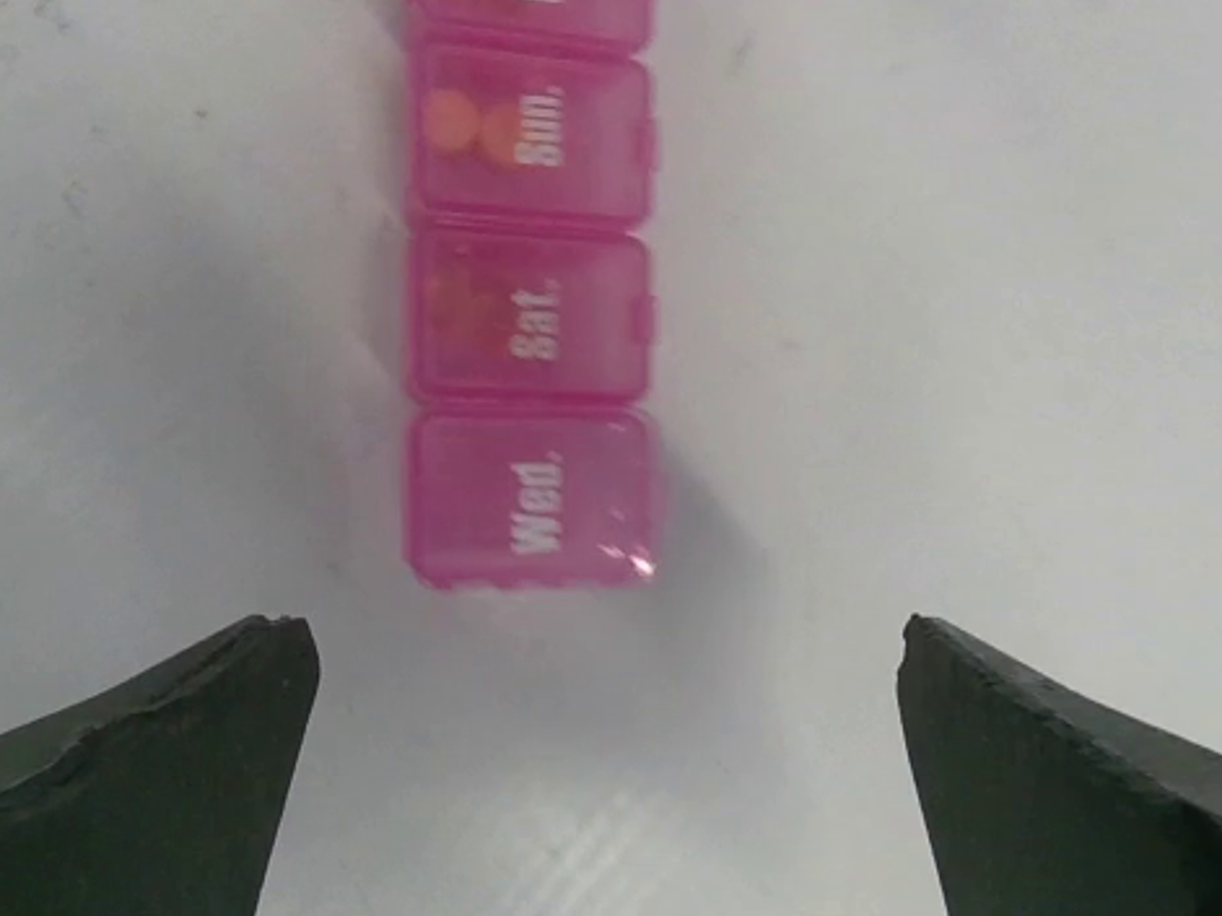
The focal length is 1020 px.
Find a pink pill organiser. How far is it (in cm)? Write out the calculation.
Position in the image: (533, 247)
Endpoints: (408, 316), (654, 321)
Span in pixels = √((654 - 408)² + (321 - 316)²) = 246 px
Actual span ≈ 3.9 cm
Depth = focal length × actual span / span in pixels = 1020 × 3.9 / 246 = 16.2 cm
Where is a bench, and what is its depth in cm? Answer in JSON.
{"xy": [1116, 273], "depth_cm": 22.3}
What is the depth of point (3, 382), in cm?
15.7
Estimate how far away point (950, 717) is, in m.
0.12
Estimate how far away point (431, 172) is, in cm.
15.3
